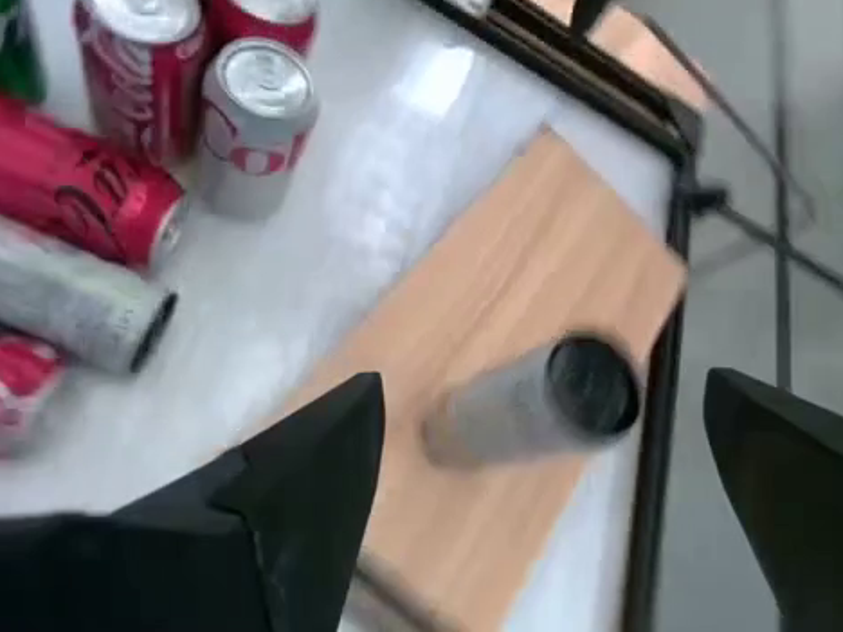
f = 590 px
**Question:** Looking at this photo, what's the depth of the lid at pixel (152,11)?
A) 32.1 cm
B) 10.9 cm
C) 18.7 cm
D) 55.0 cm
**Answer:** A

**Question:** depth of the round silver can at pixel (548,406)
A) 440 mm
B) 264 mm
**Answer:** B

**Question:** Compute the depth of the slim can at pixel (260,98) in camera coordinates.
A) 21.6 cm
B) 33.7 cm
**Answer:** B

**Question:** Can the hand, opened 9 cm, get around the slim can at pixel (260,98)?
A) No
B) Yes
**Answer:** B

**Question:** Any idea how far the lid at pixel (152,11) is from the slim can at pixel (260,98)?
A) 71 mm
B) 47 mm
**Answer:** A

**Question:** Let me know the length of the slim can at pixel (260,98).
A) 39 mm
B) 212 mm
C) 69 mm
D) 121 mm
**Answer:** D

